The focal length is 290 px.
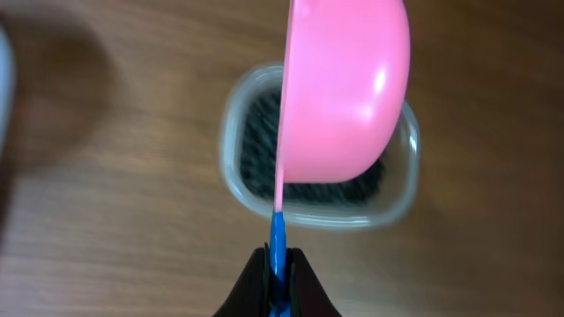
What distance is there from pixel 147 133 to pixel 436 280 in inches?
13.71

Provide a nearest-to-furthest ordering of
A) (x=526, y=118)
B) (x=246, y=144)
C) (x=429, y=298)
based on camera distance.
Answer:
(x=246, y=144)
(x=429, y=298)
(x=526, y=118)

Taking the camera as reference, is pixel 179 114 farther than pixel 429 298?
No

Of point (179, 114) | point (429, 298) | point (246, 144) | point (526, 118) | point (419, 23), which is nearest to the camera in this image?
point (246, 144)

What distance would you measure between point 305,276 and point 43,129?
0.881 ft

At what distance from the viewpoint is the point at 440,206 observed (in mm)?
333

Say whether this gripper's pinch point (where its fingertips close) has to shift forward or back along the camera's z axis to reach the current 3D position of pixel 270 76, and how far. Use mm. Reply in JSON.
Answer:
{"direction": "forward", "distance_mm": 122}

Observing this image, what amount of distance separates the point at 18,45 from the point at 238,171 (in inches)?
8.54

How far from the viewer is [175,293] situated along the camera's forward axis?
0.837 feet

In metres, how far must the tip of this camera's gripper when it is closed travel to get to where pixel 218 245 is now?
0.187

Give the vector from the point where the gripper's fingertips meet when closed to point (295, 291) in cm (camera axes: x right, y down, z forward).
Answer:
(0.4, -0.5, -3.0)

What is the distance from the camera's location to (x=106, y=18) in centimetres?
25.5

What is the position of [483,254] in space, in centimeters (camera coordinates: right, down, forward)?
(24.9, 11.7, 34.5)

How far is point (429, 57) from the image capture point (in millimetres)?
343

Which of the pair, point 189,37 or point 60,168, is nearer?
point 60,168

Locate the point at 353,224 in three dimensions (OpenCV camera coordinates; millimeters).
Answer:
(59, 52, 224)

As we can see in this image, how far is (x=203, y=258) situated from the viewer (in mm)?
263

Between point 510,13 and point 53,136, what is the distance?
0.552 m

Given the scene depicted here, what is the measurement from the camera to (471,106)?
35.5 cm

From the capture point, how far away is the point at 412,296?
316mm

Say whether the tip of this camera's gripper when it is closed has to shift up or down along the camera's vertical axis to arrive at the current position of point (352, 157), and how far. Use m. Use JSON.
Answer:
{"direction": "up", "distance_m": 0.035}

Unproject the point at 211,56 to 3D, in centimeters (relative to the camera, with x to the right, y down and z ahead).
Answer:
(-6.6, -9.9, 27.7)

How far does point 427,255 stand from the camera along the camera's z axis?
32.5 centimetres

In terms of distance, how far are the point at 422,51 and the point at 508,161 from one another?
18.3 cm

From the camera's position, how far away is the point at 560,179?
38.7 centimetres

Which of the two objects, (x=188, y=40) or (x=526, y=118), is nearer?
(x=188, y=40)

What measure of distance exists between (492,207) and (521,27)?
0.250 metres
